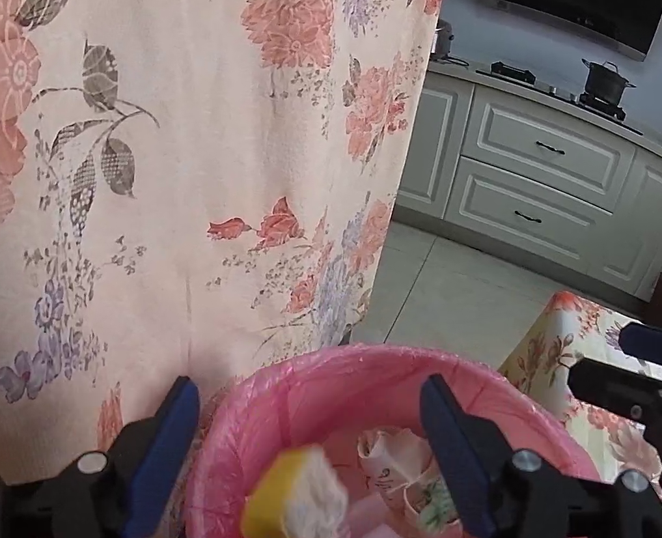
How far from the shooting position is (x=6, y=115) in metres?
0.08

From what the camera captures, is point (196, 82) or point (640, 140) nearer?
point (196, 82)

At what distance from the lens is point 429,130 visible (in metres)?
1.64

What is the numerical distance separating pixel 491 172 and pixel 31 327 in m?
1.75

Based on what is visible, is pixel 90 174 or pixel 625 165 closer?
pixel 90 174

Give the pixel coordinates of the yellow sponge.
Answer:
[295,507]

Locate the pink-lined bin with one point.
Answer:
(380, 510)

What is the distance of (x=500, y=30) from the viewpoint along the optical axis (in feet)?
5.53

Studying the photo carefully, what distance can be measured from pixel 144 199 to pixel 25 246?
90mm

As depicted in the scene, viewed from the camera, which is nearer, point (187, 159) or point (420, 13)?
point (187, 159)

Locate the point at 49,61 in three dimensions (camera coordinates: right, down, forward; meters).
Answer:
(-0.098, -0.075, 0.102)

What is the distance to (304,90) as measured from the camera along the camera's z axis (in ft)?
0.86

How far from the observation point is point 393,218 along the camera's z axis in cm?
193.5

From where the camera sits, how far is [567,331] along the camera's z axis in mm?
439

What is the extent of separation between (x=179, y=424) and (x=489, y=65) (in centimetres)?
209.3

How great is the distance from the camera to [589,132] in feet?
4.36

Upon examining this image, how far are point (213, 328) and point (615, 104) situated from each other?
6.389 feet

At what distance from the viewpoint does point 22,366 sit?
0.10 meters

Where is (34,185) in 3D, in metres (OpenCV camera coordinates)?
(-0.100, -0.029, 0.107)
